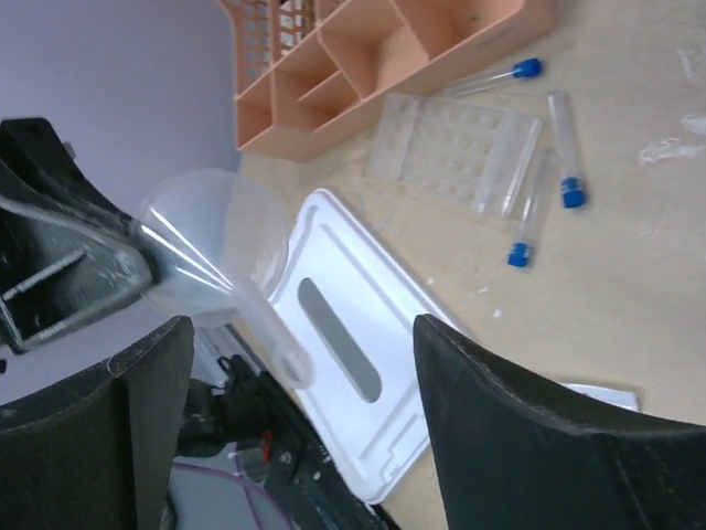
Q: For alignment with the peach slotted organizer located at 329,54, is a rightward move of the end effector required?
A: yes
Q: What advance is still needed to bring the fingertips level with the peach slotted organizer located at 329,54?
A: 34.3 cm
